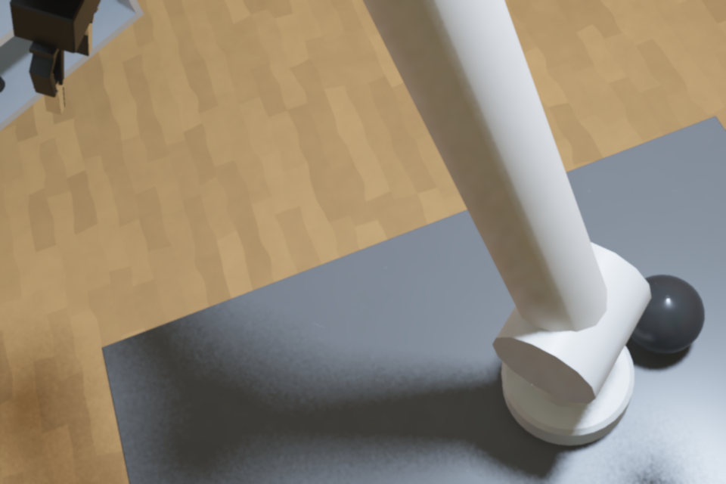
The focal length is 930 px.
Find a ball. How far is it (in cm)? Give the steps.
Pixel: (669, 316)
Endpoints: (661, 353), (679, 278)
Size in pixels = √((679 - 661)² + (353 - 278)²) = 77 px
True size ≈ 6.4 cm
Distance from the camera = focal length · true size / size in pixels = 930 · 6.4 / 77 = 77.3 cm
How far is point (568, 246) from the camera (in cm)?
57.5
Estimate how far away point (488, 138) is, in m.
0.49
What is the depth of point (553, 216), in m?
0.55
